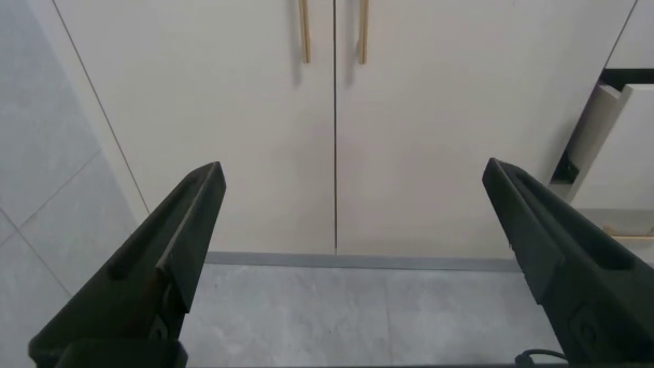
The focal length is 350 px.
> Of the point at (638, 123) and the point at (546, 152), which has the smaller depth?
The point at (638, 123)
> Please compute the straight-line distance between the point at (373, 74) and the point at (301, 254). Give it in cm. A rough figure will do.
48 cm
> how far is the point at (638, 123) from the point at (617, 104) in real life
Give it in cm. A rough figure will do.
4 cm
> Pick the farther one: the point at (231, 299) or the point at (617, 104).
The point at (231, 299)
